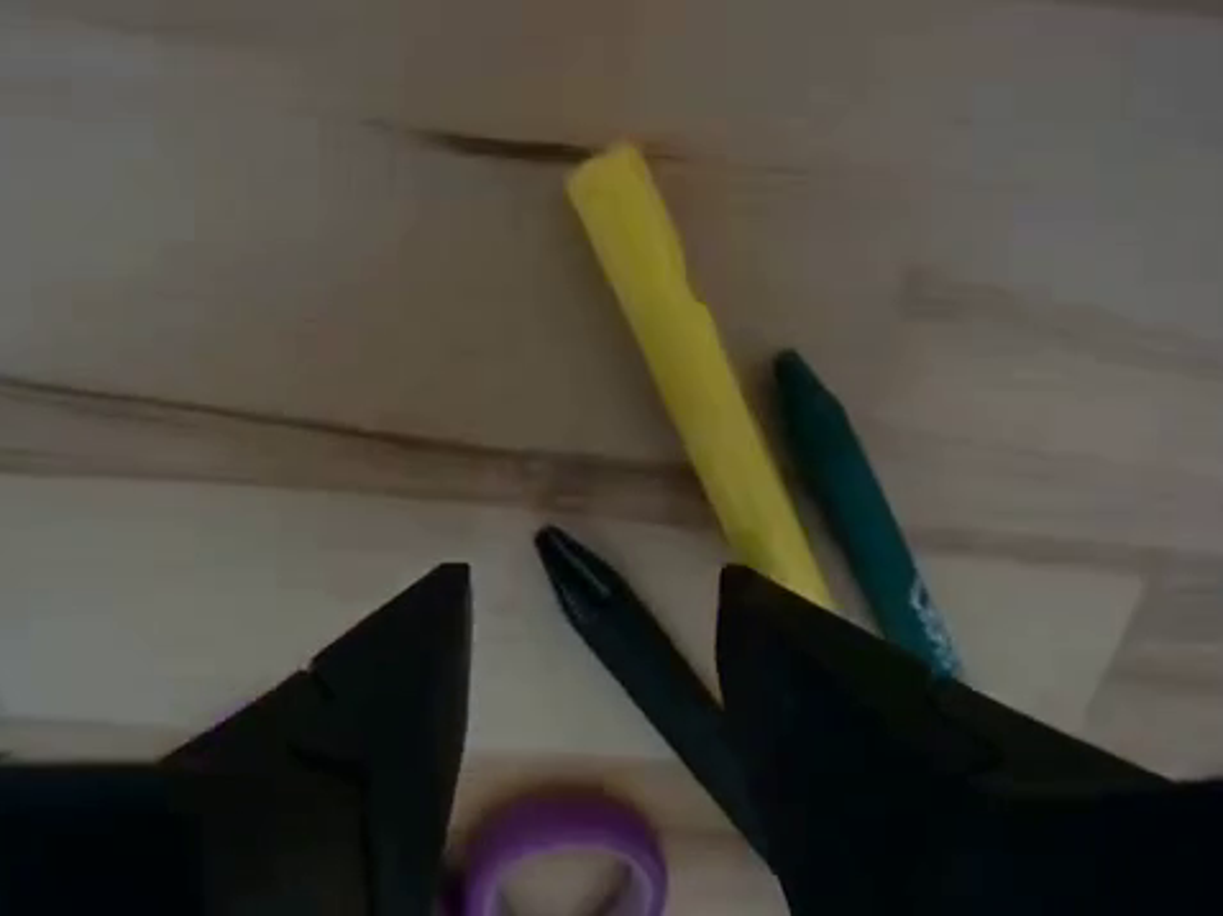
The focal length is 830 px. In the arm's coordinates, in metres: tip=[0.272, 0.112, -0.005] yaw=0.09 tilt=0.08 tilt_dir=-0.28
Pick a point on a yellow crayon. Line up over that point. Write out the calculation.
Yellow crayon: at (697, 379)
Spot straight below the gripper: (595, 577)
Offset right in the picture ≈ 0.011 m
Offset up in the picture ≈ 0.031 m
Picture right, in the arm's axes = (cos(yaw), sin(yaw)) = (cos(0.09), sin(0.09)) = (0.996, 0.090)
Picture up, in the arm's axes = (-sin(yaw), cos(yaw)) = (-0.090, 0.996)
Move = offset right * picture right + offset up * picture up = 0.011 * (0.996, 0.090) + 0.031 * (-0.090, 0.996) = (0.008, 0.032) m
Goal = tip + move = (0.272, 0.112) + (0.008, 0.032) = (0.280, 0.144) m
Length of the move = sqrt(0.008^2 + 0.032^2) = 0.033 m
Lined up before the move (within 0.02 m)? 0.033 >= 0.02, so no
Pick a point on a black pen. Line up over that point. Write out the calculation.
Black pen: at (638, 666)
Spot straight below the gripper: (595, 577)
Offset right in the picture ≈ 0.007 m
Offset up in the picture ≈ -0.014 m
Picture right, in the arm's axes = (cos(yaw), sin(yaw)) = (cos(0.09), sin(0.09)) = (0.996, 0.090)
Picture up, in the arm's axes = (-sin(yaw), cos(yaw)) = (-0.090, 0.996)
Move = offset right * picture right + offset up * picture up = 0.007 * (0.996, 0.090) + (-0.014) * (-0.090, 0.996) = (0.008, -0.013) m
Goal = tip + move = (0.272, 0.112) + (0.008, -0.013) = (0.280, 0.099) m
Length of the move = sqrt(0.008^2 + (-0.013)^2) = 0.015 m
Lined up before the move (within 0.02 m)? 0.015 < 0.02, so yes
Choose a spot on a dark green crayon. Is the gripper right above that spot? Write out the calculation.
Dark green crayon: at (860, 507)
Spot straight below the gripper: (595, 577)
Offset right in the picture ≈ 0.034 m
Offset up in the picture ≈ 0.012 m
Picture right, in the arm's axes = (cos(yaw), sin(yaw)) = (cos(0.09), sin(0.09)) = (0.996, 0.090)
Picture up, in the arm's axes = (-sin(yaw), cos(yaw)) = (-0.090, 0.996)
Move = offset right * picture right + offset up * picture up = 0.034 * (0.996, 0.090) + 0.012 * (-0.090, 0.996) = (0.033, 0.015) m
Goal = tip + move = (0.272, 0.112) + (0.033, 0.015) = (0.305, 0.127) m
Length of the move = sqrt(0.033^2 + 0.015^2) = 0.036 m
Lined up (within 0.02 m)? 0.036 >= 0.02, so no
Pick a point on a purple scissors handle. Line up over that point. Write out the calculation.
Purple scissors handle: at (569, 853)
Spot straight below the gripper: (595, 577)
Offset right in the picture ≈ -0.002 m
Offset up in the picture ≈ -0.057 m
Picture right, in the arm's axes = (cos(yaw), sin(yaw)) = (cos(0.09), sin(0.09)) = (0.996, 0.090)
Picture up, in the arm's axes = (-sin(yaw), cos(yaw)) = (-0.090, 0.996)
Move = offset right * picture right + offset up * picture up = -0.002 * (0.996, 0.090) + (-0.057) * (-0.090, 0.996) = (0.003, -0.057) m
Goal = tip + move = (0.272, 0.112) + (0.003, -0.057) = (0.275, 0.055) m
Length of the move = sqrt(0.003^2 + (-0.057)^2) = 0.057 m
Lined up before the move (within 0.02 m)? 0.057 >= 0.02, so no
